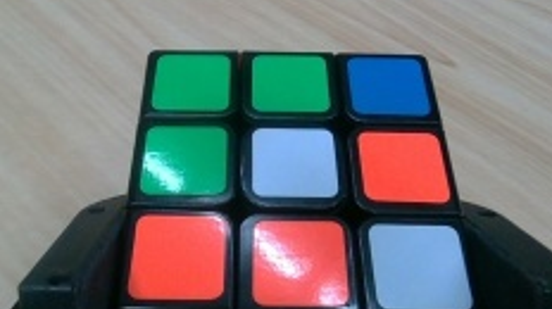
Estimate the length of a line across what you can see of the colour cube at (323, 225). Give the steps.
Physical size ~ 5.2 cm
Endpoints: (128, 222), (459, 228)
Size in the image = sqrt((459 - 128)**2 + (228 - 222)**2) = 331 px
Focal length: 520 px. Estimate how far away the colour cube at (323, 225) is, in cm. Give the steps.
Depth = focal length * physical size / size in the image = 520 * 5.2 / 331 = 8.2 cm
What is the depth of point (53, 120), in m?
0.17
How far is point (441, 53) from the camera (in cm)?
18.6
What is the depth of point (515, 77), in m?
0.18
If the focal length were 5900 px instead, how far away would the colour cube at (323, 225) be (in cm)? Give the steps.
Depth = focal length * physical size / size in the image = 5900 * 5.2 / 331 = 92.7 cm
